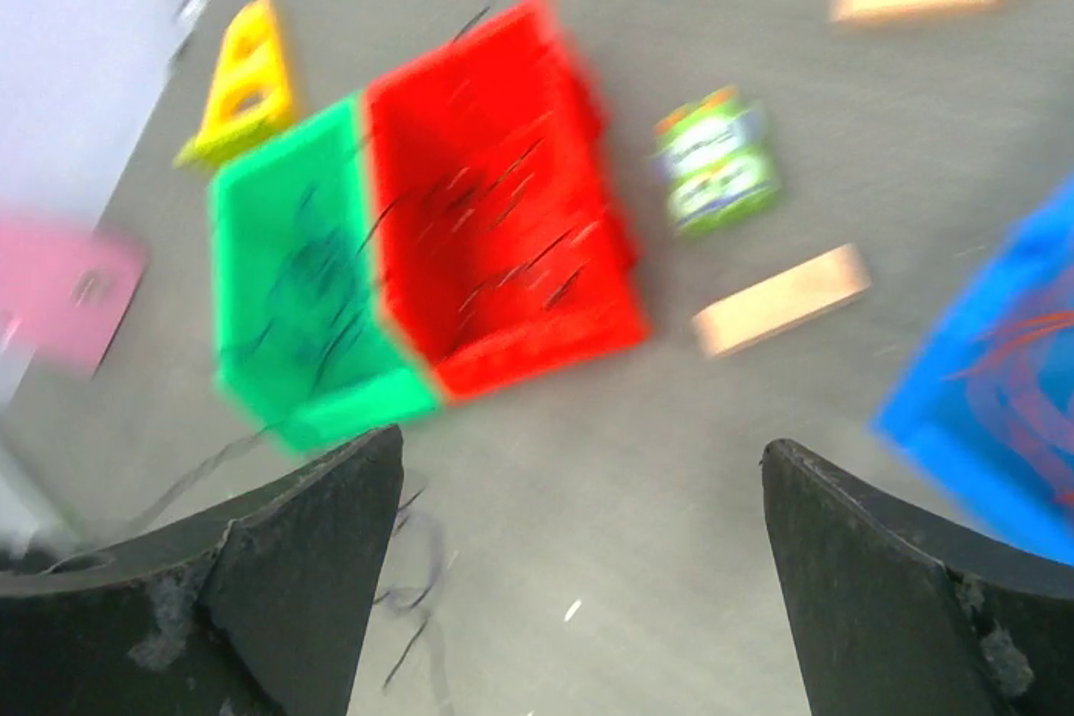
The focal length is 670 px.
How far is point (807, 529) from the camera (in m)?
0.118
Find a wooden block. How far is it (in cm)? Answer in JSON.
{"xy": [816, 285], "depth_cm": 31.5}
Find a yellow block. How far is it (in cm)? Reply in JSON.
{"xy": [251, 91], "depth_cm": 54.3}
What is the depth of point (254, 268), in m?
0.416
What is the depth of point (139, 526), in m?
0.508
